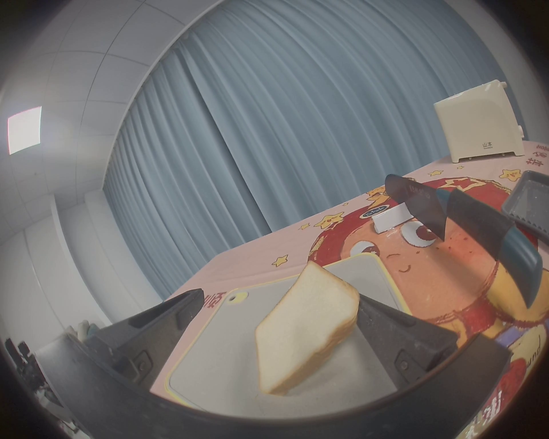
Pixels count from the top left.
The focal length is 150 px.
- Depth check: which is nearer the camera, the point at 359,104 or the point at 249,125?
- The point at 359,104 is in front.
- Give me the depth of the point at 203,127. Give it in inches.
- The camera is 37.4 inches from the point at 203,127.
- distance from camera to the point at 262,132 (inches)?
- Depth: 35.0 inches.
